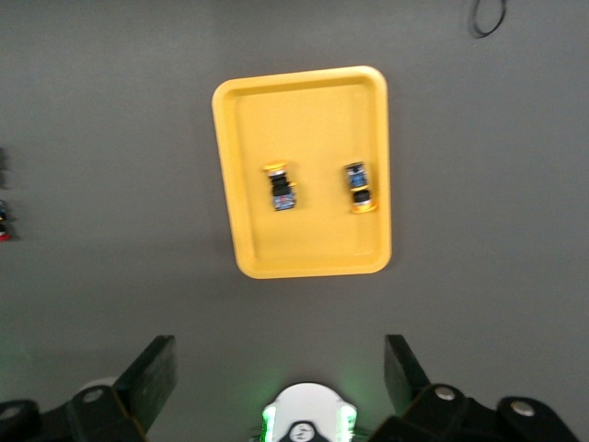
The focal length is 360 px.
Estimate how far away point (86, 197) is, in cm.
65.2
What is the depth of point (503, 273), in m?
0.625
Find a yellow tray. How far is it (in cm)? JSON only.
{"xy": [319, 122], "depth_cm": 57.7}
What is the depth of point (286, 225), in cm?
63.4
